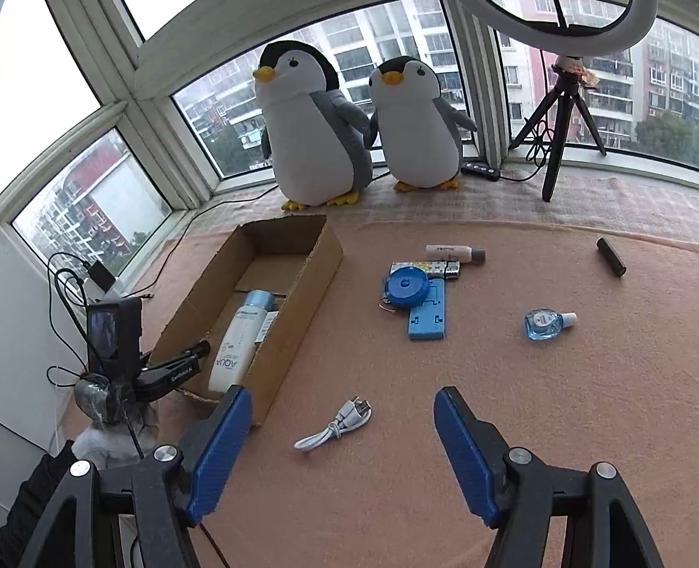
[request] Who is nearer to the camera, the surface at (418, 178) or the salmon-pink felt mat seen at (573, 412)? Tell me briefly.
[reply] The salmon-pink felt mat seen at (573, 412), by the look of it.
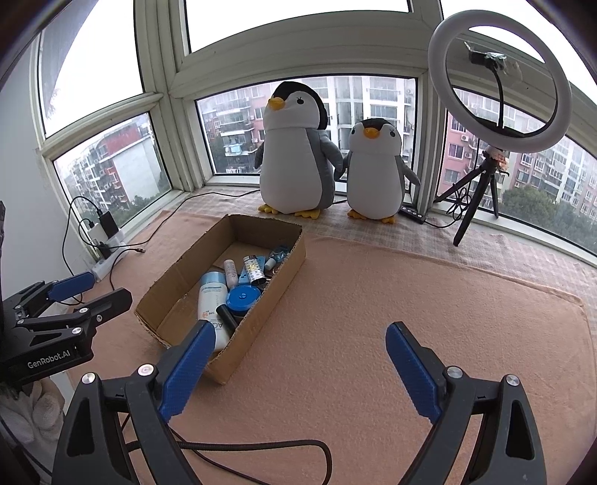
[request] Who is nearer to the camera, the round blue tin seen at (242, 298) or the surface at (462, 375)? Tell me briefly.
[reply] The surface at (462, 375), by the look of it.
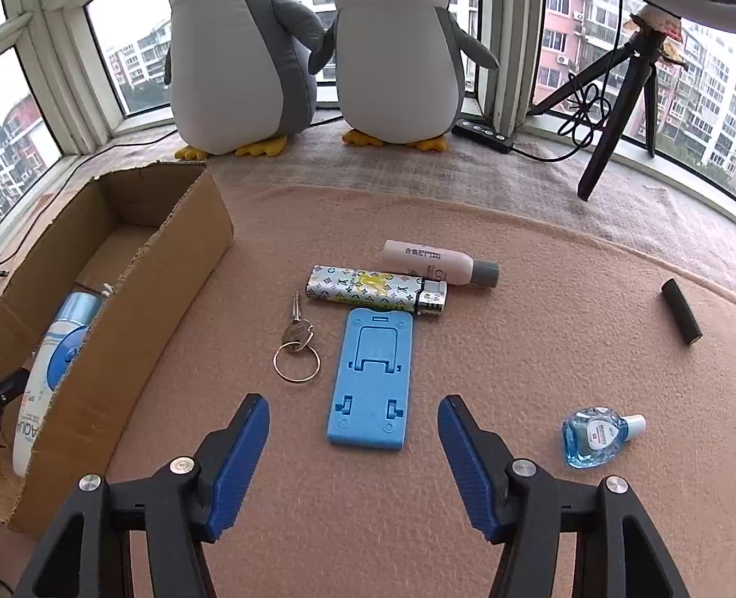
[request] Who is nearer to the camera, the box seen at (149, 305) or the small blue dropper bottle seen at (596, 433)? Tell me briefly.
[reply] The small blue dropper bottle, by the look of it.
